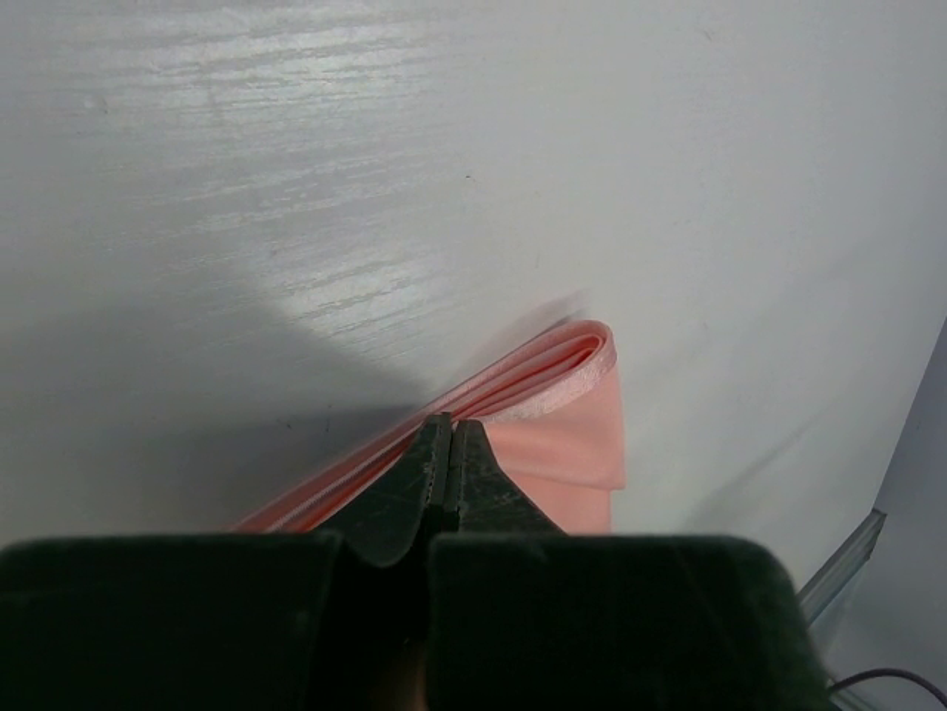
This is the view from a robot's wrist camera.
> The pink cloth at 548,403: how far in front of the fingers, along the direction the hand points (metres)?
0.015 metres
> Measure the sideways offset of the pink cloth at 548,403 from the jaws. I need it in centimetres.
right by 2.6 centimetres
